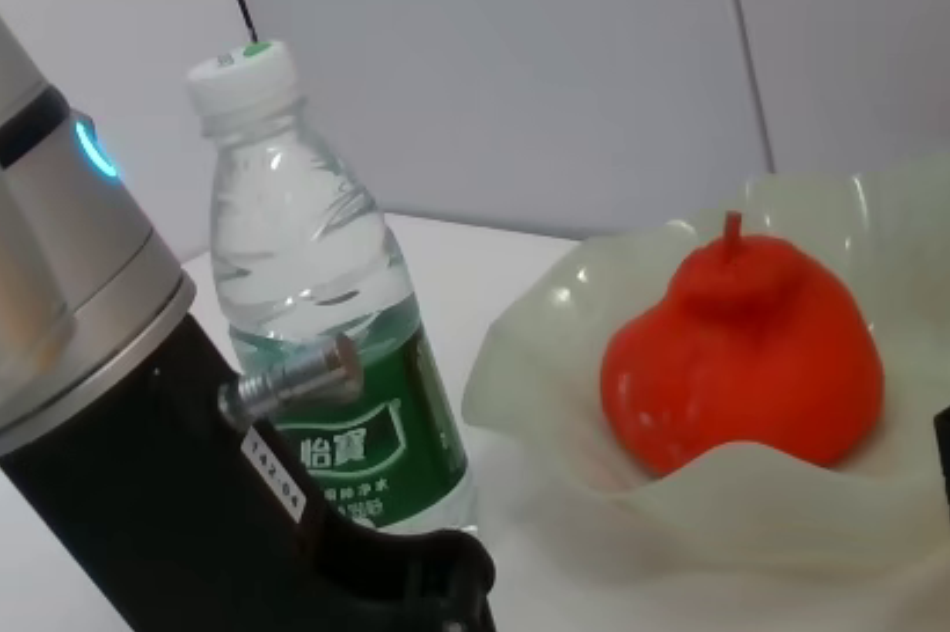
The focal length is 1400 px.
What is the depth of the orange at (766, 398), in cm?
42.4
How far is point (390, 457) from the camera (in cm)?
43.3
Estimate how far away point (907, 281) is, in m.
0.501
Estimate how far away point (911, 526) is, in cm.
36.2
